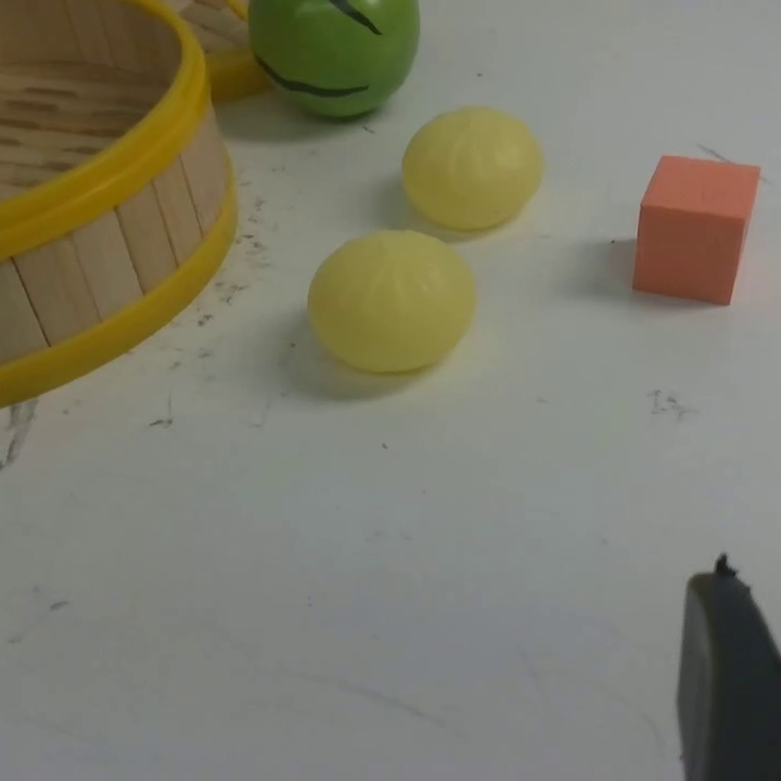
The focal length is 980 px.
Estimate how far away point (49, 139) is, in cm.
40.2
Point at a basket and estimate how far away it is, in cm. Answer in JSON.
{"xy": [3, 155], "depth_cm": 39.3}
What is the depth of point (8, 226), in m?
0.291
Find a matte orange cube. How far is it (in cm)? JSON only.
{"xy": [703, 191], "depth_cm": 32.9}
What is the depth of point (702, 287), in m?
0.340
